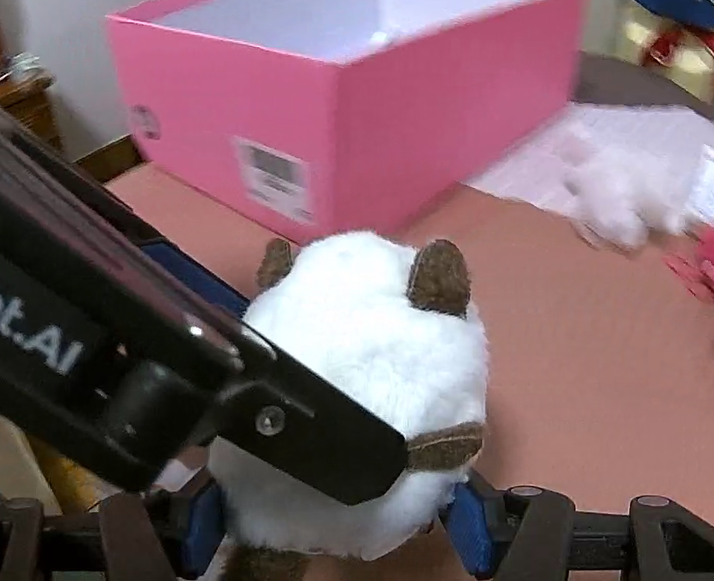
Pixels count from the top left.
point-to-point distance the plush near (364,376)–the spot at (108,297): 7.5 cm
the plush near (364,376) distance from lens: 12.6 cm
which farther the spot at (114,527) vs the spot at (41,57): the spot at (41,57)
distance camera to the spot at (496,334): 26.1 cm
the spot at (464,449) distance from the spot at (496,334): 14.6 cm
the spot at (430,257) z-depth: 13.3 cm
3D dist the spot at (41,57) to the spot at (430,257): 160.6 cm
